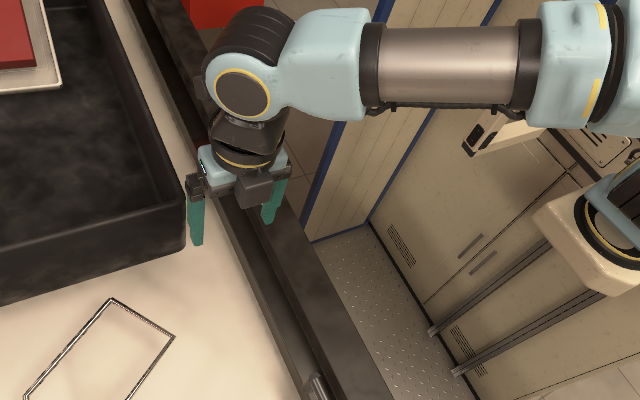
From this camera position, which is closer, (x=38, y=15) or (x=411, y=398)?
(x=38, y=15)

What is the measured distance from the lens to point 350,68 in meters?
0.307

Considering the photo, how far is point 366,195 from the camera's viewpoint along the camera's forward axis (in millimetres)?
1504

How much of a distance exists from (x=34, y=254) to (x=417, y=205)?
1.108 meters

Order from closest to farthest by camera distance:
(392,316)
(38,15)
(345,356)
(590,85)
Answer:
(590,85) → (345,356) → (38,15) → (392,316)

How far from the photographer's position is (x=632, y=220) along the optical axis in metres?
0.664

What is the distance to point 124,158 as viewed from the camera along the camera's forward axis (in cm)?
73.8

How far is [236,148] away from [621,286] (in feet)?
2.053

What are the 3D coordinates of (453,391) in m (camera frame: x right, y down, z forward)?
(0.423, 0.607, 1.447)

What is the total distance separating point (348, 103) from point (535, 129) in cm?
65.8

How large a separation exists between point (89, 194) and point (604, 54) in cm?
66.9

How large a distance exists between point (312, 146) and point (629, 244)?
5.010 feet

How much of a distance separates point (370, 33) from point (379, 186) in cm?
120.0

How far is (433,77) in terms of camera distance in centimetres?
30.7

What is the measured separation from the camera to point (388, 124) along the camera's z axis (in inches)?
46.96

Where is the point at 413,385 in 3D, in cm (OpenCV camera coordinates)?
(29.3, 58.1, 142.8)

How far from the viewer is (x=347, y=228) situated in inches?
65.98

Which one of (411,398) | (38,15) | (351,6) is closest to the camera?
(38,15)

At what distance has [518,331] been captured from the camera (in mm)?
1163

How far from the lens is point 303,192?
1.957m

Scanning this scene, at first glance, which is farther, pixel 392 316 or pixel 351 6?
pixel 351 6

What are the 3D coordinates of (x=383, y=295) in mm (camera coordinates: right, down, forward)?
(220, 331, 1583)

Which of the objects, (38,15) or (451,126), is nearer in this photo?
(38,15)
